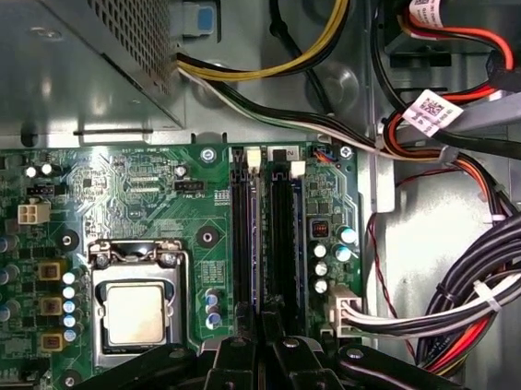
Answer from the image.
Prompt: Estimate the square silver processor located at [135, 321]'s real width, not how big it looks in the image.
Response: 1.2 in

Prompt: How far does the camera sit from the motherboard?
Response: 7.5 in

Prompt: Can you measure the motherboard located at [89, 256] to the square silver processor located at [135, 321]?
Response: 1.6 in

